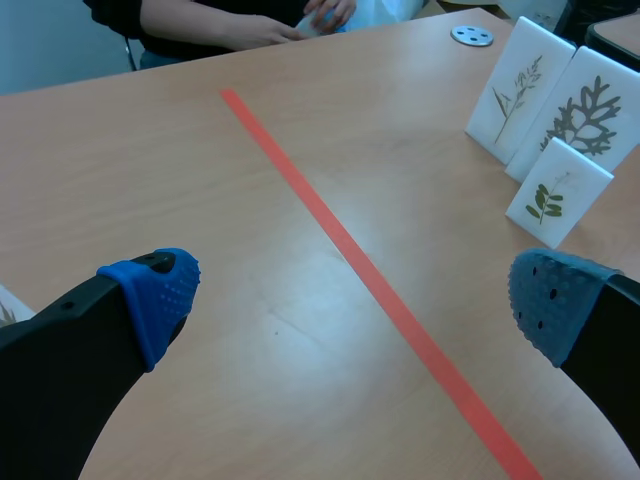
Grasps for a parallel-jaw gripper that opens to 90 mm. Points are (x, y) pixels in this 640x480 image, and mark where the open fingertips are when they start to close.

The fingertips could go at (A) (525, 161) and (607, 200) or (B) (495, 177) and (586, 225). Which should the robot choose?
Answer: A

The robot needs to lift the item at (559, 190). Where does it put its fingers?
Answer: [[522, 162], [608, 201]]

